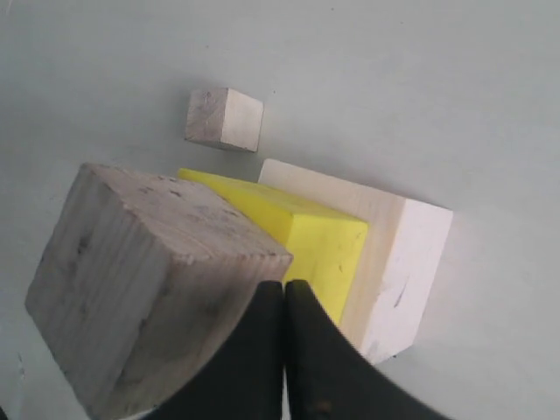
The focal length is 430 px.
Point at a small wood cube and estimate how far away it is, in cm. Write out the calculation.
Location: (224, 117)
Edge pixels: (188, 113), (260, 123)
Apparent size = √((260 − 188)² + (123 − 113)²) = 73 px
Real size ≈ 5.4 cm
Depth = focal length × real size / apparent size = 430 × 5.4 / 73 = 31.8 cm
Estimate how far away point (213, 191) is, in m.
0.161
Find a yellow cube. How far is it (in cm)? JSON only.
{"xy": [325, 238], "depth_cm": 15.7}
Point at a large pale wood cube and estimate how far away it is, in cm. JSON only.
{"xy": [150, 270], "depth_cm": 10.3}
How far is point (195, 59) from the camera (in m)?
0.382
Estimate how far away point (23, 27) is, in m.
0.601
